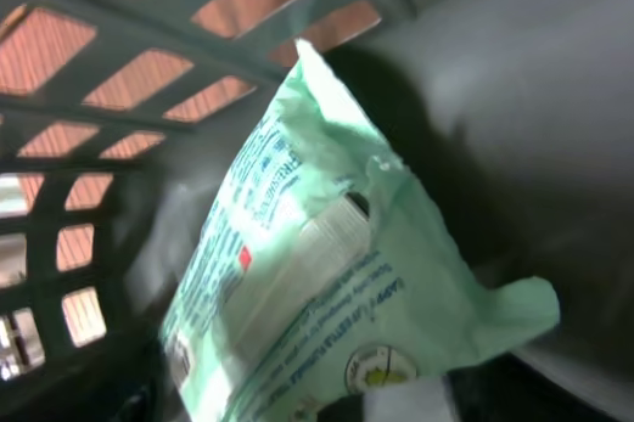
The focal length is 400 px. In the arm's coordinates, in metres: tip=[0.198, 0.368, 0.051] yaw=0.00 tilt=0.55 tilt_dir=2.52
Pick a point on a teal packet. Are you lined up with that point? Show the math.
Teal packet: pixel (332, 307)
Spot straight below the gripper: (297, 346)
Error right in the picture ≈ 0.016 m
Error up in the picture ≈ 0.019 m
Picture right, in the arm's axes = (cos(yaw), sin(yaw)) = (cos(0.00), sin(0.00)) = (1.000, 0.000)
Picture up, in the arm's axes = (-sin(yaw), cos(yaw)) = (0.000, 1.000)
Move = error right * picture right + error up * picture up = 0.016 * (1.000, 0.000) + 0.019 * (0.000, 1.000) = (0.016, 0.019) m
Goal = tip + move = (0.198, 0.368) + (0.016, 0.019) = (0.214, 0.387) m
Distance to move = sqrt(0.016^2 + 0.019^2) = 0.025 m
Lined up (within 0.02 m)? 0.025 >= 0.02, so no
